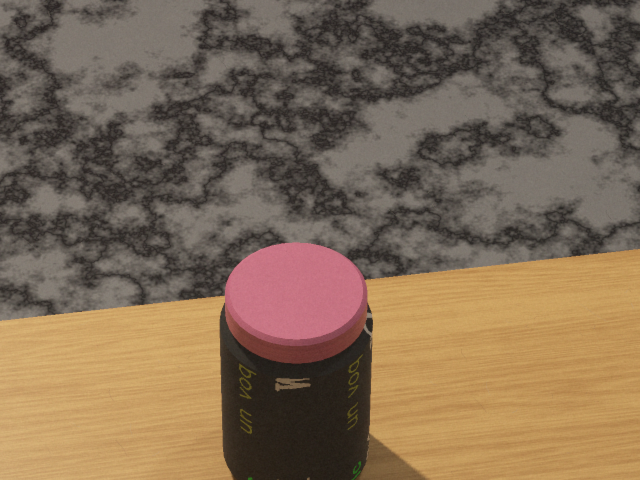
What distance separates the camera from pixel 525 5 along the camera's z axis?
2.42 meters

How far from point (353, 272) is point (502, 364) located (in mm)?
139

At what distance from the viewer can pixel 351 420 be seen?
1.20 m

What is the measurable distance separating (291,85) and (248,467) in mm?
1147

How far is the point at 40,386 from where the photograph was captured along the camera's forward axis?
1280 mm

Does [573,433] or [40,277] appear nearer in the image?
[573,433]

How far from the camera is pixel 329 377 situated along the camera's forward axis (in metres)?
1.17

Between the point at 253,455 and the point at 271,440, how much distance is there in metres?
0.02

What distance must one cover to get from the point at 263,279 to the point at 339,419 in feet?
0.23

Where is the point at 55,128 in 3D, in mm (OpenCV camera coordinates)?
(-224, -94, 2300)

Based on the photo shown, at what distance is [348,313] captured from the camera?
45.84 inches

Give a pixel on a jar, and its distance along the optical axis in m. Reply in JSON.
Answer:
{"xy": [296, 365], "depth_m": 1.164}

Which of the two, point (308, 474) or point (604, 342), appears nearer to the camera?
point (308, 474)

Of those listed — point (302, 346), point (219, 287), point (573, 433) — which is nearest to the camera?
point (302, 346)

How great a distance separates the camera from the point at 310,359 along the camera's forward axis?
1.16 m

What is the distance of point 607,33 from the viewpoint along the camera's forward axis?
7.846 ft

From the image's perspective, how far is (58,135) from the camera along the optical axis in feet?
7.53

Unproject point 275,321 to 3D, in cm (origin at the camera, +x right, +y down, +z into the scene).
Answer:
(-1.9, 3.5, 116.1)
